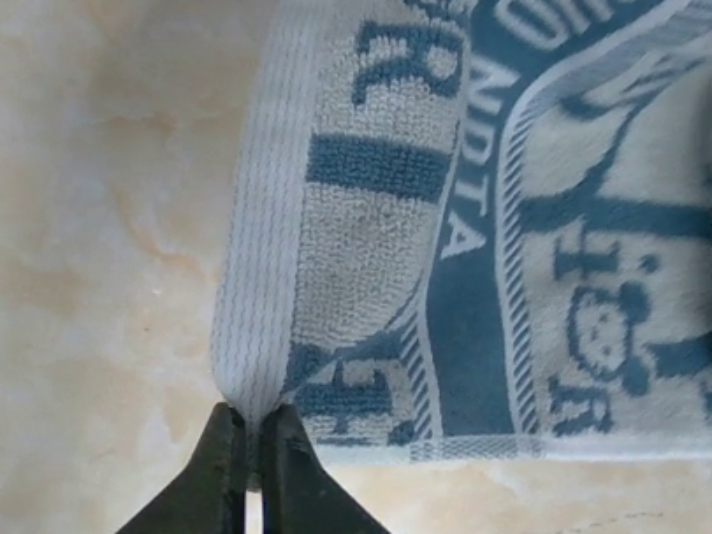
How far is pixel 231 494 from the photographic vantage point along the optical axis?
0.10 meters

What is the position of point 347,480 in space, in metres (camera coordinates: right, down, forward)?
(-0.003, 0.071, 0.248)

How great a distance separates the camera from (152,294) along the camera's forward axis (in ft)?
0.70

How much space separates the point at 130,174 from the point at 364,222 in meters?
0.07

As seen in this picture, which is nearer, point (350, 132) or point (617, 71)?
point (350, 132)

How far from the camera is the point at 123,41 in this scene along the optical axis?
189mm

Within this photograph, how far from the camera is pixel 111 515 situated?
238 mm

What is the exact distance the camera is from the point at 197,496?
9.3 centimetres

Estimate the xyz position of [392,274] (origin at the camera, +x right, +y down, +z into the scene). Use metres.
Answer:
(0.008, 0.002, 0.171)

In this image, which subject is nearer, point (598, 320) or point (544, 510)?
point (598, 320)

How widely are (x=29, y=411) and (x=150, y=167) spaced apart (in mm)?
86

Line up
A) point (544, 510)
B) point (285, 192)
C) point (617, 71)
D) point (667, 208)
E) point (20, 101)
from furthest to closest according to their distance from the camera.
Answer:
point (544, 510) → point (667, 208) → point (617, 71) → point (20, 101) → point (285, 192)

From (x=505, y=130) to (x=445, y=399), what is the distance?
76 mm

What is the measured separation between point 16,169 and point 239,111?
0.202 feet

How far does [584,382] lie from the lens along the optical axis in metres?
0.24

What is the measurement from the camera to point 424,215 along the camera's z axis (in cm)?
17.0

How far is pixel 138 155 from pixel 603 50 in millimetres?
122

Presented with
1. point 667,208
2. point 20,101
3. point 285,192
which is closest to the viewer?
point 285,192

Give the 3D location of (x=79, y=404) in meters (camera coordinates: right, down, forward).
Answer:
(-0.085, 0.042, 0.222)

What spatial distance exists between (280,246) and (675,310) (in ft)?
0.48

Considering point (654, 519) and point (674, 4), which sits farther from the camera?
point (654, 519)

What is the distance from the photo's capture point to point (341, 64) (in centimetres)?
16.0

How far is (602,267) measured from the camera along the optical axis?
0.24 meters
